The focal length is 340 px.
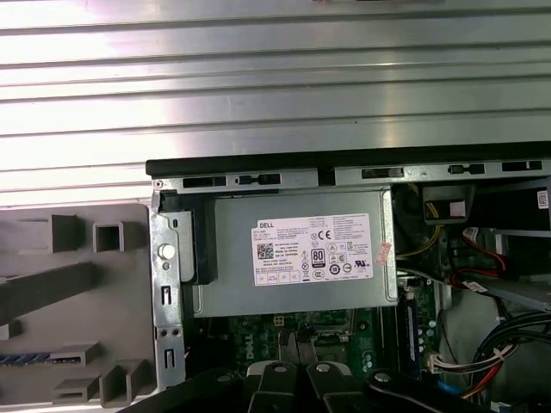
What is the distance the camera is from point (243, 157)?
0.212 meters

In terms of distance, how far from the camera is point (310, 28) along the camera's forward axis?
388mm

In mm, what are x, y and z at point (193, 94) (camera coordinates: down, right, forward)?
(-132, -91, 384)

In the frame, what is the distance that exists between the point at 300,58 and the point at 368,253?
0.859ft

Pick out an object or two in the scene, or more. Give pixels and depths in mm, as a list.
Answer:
- box (233, 288): 220 mm

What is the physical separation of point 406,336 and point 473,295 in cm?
9.6

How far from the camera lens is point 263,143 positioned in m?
0.384

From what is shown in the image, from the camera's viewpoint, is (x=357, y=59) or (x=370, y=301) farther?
(x=357, y=59)

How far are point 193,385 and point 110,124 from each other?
1.199 feet

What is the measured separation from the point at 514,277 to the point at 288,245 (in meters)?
0.207

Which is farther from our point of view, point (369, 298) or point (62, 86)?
point (62, 86)

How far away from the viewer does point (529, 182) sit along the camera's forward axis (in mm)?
246

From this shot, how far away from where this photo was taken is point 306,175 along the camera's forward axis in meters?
0.214

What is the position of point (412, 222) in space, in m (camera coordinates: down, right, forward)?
(0.012, 0.153, 0.376)

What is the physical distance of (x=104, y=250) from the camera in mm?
343

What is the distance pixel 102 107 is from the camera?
382 mm

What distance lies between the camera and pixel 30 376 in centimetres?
36.4

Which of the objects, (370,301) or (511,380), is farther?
(511,380)
